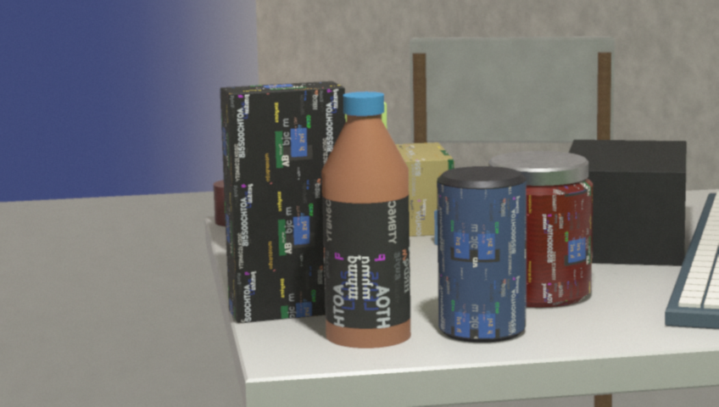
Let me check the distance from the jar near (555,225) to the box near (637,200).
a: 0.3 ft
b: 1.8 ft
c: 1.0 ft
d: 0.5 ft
d
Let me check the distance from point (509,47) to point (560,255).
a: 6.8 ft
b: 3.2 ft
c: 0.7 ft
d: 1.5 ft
a
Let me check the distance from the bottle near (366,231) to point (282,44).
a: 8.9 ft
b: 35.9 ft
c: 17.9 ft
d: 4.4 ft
c
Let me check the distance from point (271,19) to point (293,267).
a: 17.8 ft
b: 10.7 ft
a
